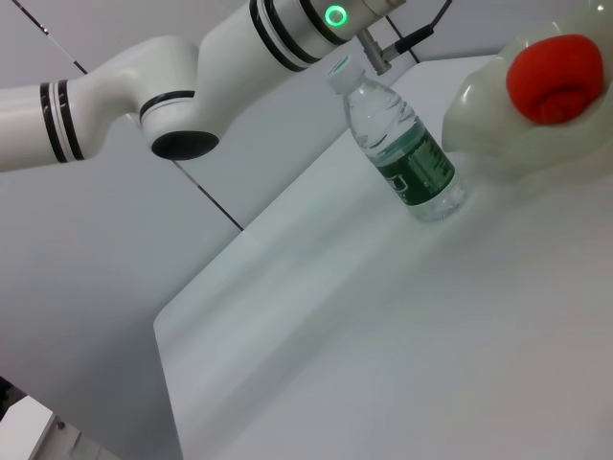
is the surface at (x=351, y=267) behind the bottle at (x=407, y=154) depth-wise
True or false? True
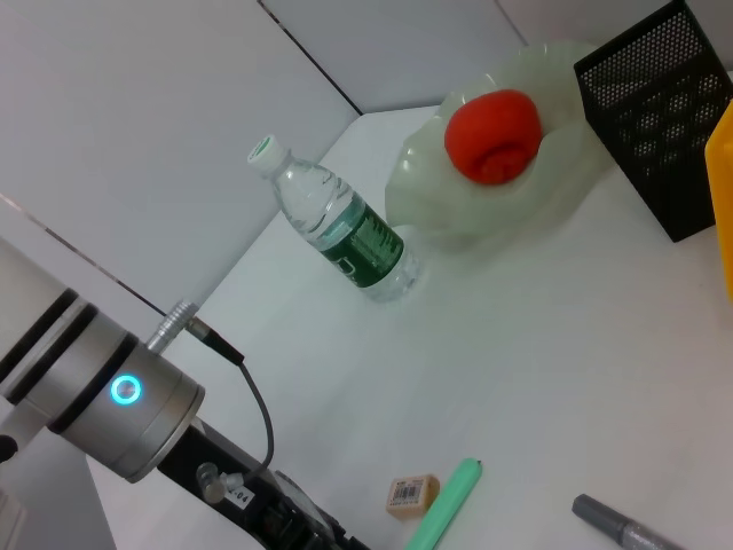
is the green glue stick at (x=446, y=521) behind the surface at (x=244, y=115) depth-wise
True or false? False
